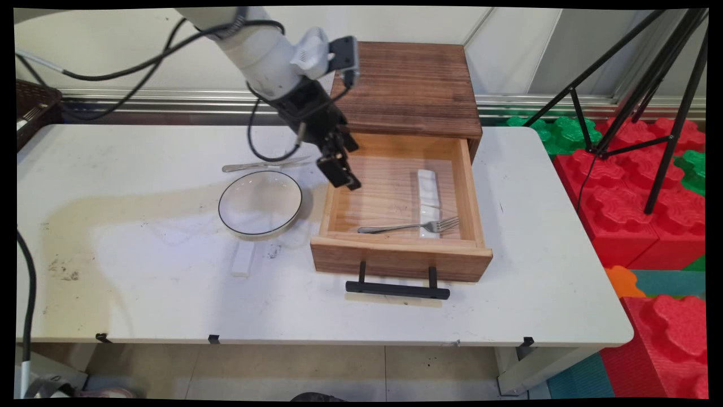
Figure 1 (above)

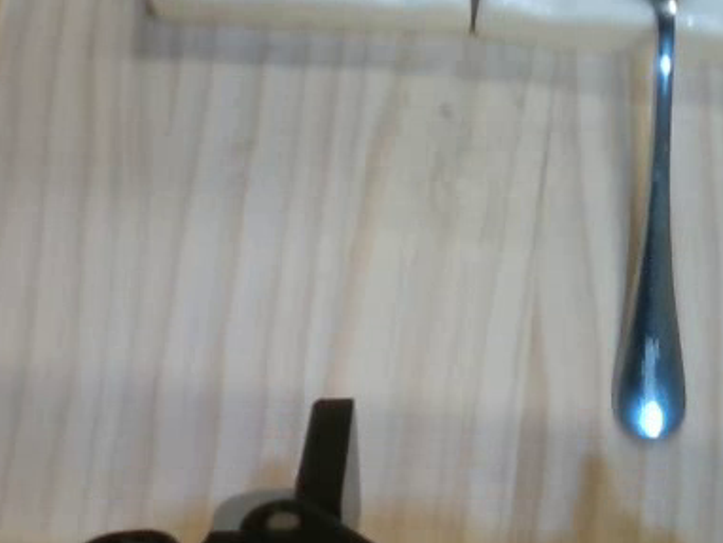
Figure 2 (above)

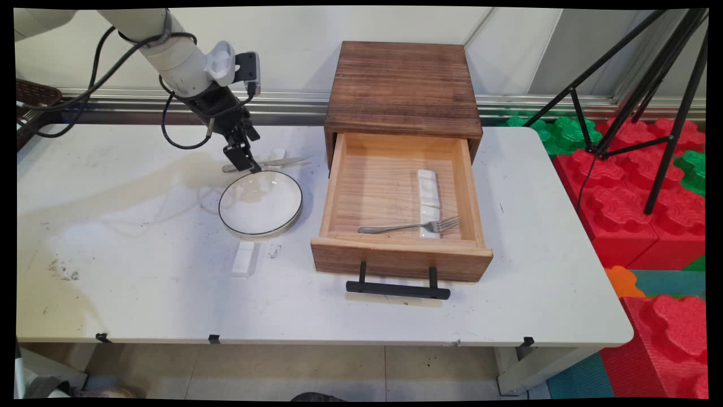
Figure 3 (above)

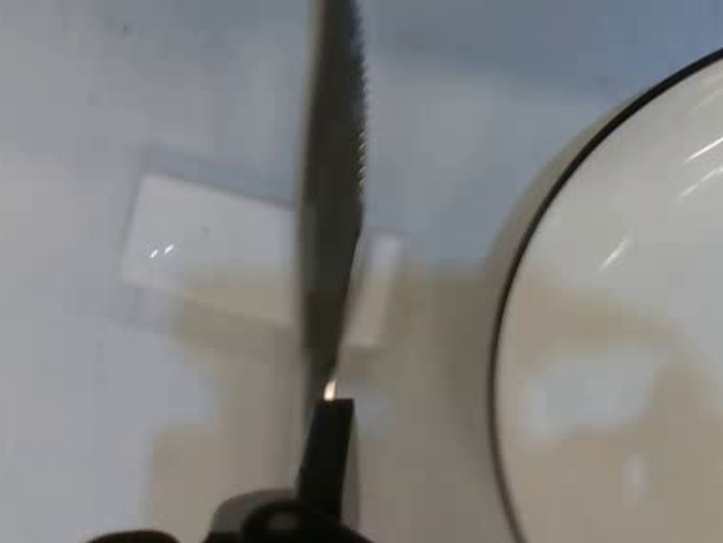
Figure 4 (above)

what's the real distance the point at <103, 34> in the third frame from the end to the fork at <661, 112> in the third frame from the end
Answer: Straight line: 18.6 centimetres.
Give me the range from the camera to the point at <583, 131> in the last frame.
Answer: Estimated at 30.2 centimetres.
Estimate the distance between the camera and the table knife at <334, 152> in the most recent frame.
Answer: About 31.2 centimetres from the camera.
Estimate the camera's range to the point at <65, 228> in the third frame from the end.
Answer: That's 37.7 centimetres.
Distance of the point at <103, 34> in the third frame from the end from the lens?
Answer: The camera is 38.7 centimetres from the point at <103, 34> in the third frame from the end.
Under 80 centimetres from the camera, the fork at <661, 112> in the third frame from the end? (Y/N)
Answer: Y.
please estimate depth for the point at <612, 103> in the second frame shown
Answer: 36.5 centimetres.
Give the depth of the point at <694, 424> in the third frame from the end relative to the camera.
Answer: Maybe 34.8 centimetres.
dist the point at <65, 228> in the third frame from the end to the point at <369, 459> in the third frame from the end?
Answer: 12.4 centimetres or so.
